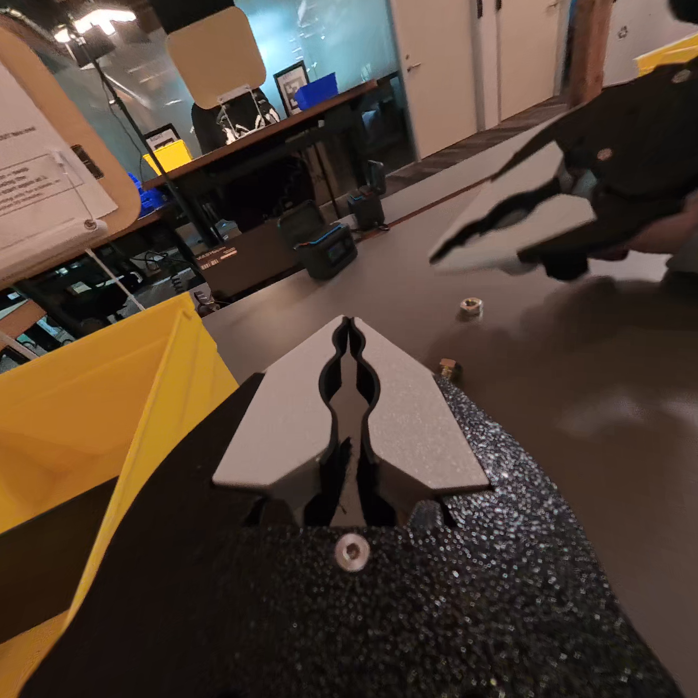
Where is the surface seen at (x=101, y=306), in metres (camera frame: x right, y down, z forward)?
(-1.676, -0.290, 1.987)

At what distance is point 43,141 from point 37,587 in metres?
0.461

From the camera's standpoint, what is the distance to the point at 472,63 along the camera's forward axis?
3432mm

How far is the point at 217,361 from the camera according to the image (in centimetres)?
25.0

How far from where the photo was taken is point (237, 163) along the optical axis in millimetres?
1465

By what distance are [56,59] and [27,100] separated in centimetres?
383.6

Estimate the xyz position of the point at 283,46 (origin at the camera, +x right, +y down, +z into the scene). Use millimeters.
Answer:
(-650, -2982, 2885)

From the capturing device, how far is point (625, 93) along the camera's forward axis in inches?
6.39

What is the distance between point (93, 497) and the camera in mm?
146

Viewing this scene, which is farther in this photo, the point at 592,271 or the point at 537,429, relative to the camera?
the point at 592,271

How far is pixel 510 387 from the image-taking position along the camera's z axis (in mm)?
194

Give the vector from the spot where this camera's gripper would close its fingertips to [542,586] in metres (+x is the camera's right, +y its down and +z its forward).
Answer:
(0.030, 0.053, -0.106)

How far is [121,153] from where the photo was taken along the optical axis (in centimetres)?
294.4

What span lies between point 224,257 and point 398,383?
1.803ft

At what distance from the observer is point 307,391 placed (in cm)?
8.9

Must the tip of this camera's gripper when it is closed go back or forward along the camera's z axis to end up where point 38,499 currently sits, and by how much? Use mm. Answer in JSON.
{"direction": "forward", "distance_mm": 100}

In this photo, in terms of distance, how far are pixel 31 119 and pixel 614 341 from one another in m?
0.620

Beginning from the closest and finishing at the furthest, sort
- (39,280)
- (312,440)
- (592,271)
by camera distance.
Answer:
(312,440) → (592,271) → (39,280)

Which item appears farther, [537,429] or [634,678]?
[537,429]

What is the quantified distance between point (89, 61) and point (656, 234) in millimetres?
1794

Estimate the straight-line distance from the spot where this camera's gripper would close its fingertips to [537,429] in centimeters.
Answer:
12.6

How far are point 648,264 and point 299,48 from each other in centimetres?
404.6

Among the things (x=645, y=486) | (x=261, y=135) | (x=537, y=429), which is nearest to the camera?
(x=645, y=486)

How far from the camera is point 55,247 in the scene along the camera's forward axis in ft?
1.133

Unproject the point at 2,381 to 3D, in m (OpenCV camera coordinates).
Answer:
(-0.269, 0.025, 0.227)

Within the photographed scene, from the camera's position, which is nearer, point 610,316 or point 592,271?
point 610,316

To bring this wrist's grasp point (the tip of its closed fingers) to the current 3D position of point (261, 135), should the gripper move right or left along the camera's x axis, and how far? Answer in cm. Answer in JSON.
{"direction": "left", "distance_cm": 40.1}
